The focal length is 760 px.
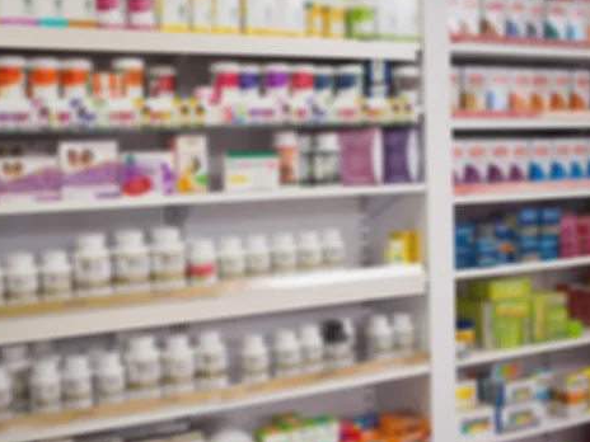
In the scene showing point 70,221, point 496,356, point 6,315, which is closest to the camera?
point 6,315

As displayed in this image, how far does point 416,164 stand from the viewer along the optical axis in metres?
3.11

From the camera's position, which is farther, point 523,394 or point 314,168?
point 523,394

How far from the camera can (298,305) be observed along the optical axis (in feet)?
9.32

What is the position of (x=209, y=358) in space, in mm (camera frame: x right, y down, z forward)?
(-310, 498, 2725)

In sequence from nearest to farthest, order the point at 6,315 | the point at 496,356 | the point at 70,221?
the point at 6,315, the point at 70,221, the point at 496,356

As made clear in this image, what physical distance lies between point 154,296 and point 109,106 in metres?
0.67

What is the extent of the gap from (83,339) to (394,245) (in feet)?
4.28

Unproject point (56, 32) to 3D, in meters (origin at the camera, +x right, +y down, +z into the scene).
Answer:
(-0.77, -0.61, 2.41)

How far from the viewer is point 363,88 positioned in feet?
10.1

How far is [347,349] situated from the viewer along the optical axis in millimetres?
3006

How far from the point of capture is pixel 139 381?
2.61 metres

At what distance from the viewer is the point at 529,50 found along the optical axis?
334 cm

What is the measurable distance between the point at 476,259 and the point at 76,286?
172 cm

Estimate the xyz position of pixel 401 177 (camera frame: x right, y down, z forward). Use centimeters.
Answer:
(43, -18, 308)

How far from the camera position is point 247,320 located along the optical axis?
3191mm

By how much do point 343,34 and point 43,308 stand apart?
153cm

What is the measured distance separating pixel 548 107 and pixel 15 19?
2.33 m

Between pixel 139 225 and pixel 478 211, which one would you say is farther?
pixel 478 211

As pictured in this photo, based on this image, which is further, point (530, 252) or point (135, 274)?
point (530, 252)

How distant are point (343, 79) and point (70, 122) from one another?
3.53 ft

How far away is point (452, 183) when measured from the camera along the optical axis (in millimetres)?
3215

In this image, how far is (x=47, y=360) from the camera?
253cm
